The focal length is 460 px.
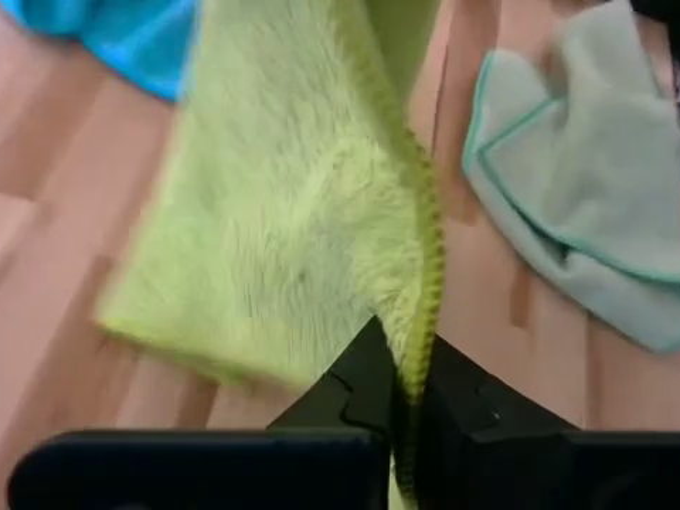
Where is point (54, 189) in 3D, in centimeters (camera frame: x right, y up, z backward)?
(-16.4, 3.8, -26.9)

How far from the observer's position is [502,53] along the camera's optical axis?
34.7cm

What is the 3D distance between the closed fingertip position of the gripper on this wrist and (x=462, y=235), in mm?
216

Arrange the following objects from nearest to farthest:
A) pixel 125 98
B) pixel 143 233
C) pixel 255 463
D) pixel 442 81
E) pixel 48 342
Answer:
1. pixel 255 463
2. pixel 48 342
3. pixel 143 233
4. pixel 125 98
5. pixel 442 81

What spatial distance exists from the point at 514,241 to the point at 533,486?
0.946 ft

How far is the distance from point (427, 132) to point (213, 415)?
9.41 inches

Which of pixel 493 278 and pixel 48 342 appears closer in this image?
pixel 48 342

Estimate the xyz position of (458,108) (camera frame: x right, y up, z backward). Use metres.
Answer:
(0.092, 0.114, -0.353)

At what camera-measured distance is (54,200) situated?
26.7 centimetres

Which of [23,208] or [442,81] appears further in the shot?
[442,81]

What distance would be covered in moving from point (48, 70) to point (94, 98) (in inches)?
1.35

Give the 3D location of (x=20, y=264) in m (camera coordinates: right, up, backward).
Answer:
(-0.170, -0.005, -0.250)

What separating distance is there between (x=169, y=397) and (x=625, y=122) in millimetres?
336

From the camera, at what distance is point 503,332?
289 millimetres

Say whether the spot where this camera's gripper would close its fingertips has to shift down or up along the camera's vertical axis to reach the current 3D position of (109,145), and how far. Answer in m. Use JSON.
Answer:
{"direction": "up", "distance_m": 0.087}

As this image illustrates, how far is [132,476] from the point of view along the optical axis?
3.6cm

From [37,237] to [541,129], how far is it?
330mm

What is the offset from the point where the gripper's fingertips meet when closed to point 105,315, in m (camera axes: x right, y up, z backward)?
(-0.139, -0.012, -0.140)

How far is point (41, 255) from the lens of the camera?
0.833 feet

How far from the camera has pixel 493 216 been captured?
0.316m

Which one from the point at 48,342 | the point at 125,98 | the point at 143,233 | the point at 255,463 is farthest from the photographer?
the point at 125,98

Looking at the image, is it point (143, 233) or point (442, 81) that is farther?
point (442, 81)

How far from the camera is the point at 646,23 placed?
0.447m

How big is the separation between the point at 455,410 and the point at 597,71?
34.8 centimetres

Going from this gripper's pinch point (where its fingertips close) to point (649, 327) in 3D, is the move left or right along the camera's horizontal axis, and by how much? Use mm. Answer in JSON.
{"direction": "right", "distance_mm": 192}

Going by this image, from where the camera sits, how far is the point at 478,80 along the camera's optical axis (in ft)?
1.134

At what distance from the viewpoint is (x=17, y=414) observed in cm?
22.4
